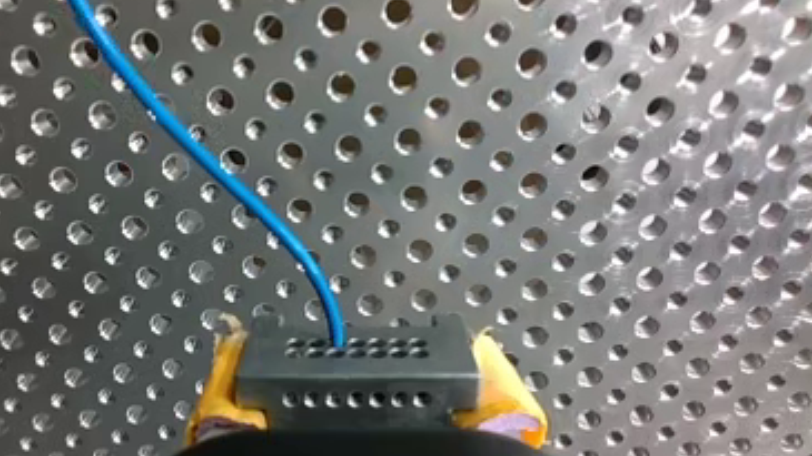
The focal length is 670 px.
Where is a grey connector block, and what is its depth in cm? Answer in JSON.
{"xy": [385, 383], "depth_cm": 10.9}
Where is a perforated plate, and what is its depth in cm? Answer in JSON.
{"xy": [523, 145], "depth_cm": 22.3}
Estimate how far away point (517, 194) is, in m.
0.23
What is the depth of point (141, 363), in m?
0.27
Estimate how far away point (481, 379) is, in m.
0.12
